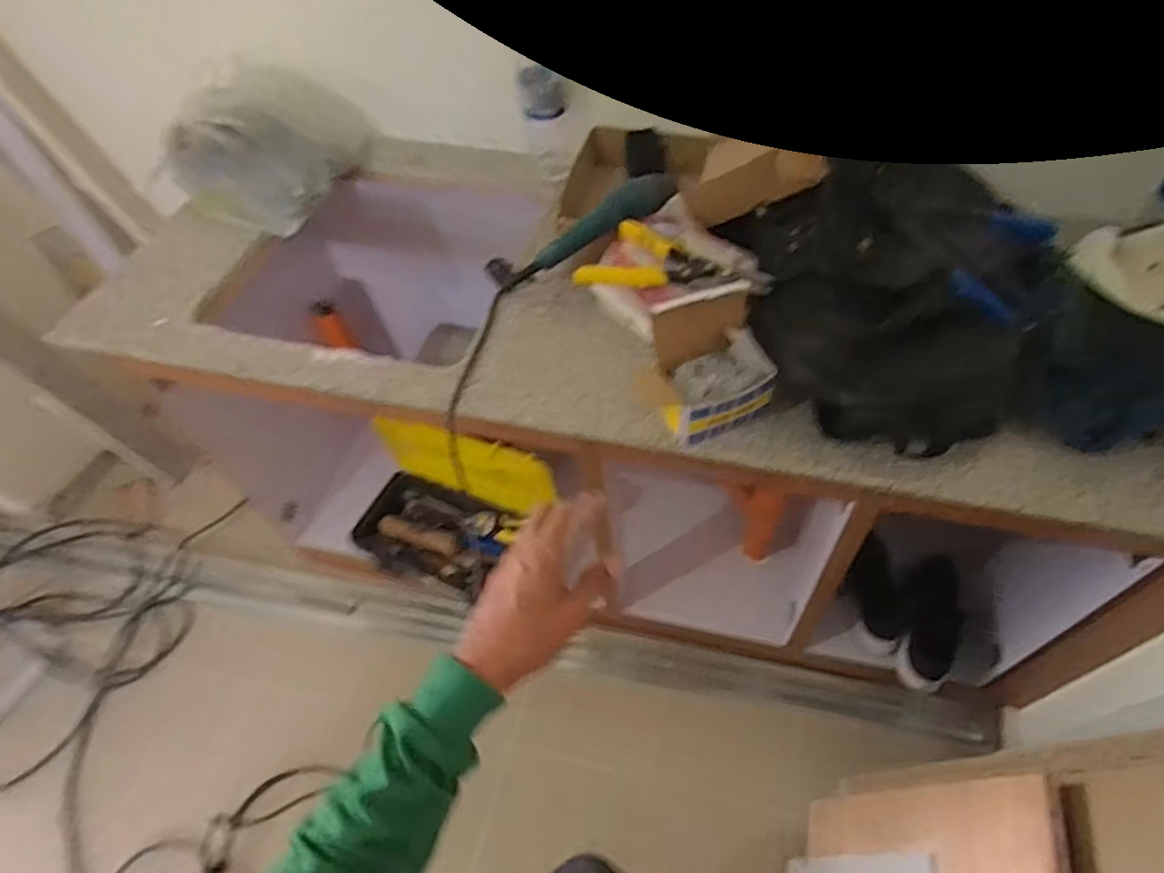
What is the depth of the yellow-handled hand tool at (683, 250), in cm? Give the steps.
Opposite edges: (573, 271), (768, 283)
Physical size across the line of sight ≈ 24.4 cm
Size in pixels = √((768 − 573)² + (283 − 271)²) = 195 px
Focal length ≈ 650 px
Depth = focal length × physical size ÷ size in pixels = 650 × 24.4 ÷ 195 = 81.3 cm
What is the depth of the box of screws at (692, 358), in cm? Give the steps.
Opposite edges: (641, 393), (761, 348)
Physical size across the line of sight ≈ 15.6 cm
Size in pixels = √((761 − 641)² + (393 − 348)²) = 128 px
Depth = focal length × physical size ÷ size in pixels = 650 × 15.6 ÷ 128 = 79.2 cm
